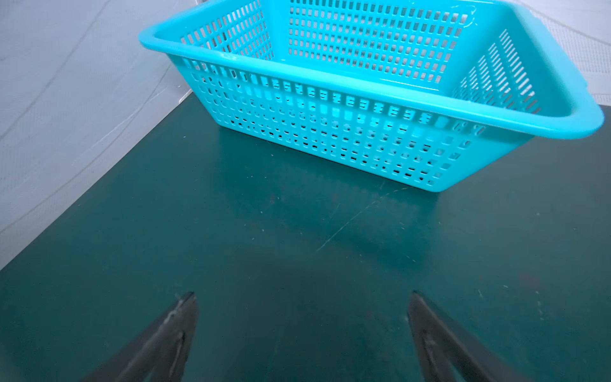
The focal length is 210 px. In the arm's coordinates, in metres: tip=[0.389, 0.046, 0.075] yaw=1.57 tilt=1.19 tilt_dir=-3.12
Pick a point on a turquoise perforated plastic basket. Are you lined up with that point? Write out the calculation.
Turquoise perforated plastic basket: at (408, 92)
Going straight down, the gripper lands at: (307, 336)
Gap right in the image ≈ 0.072 m
Gap up in the image ≈ 0.108 m
Image right, in the arm's axes = (cos(yaw), sin(yaw)) = (cos(1.57), sin(1.57)) = (0.001, 1.000)
Image up, in the arm's axes = (-sin(yaw), cos(yaw)) = (-1.000, 0.001)
Move = gap right · image right + gap up · image up = 0.072 · (0.001, 1.000) + 0.108 · (-1.000, 0.001) = (-0.108, 0.072) m
Goal = tip + move = (0.389, 0.046) + (-0.108, 0.072) = (0.281, 0.118) m
Length of the move = √((-0.108)² + 0.072²) = 0.130 m
Lined up (within 0.02 m)? 0.130 ≥ 0.02, so no
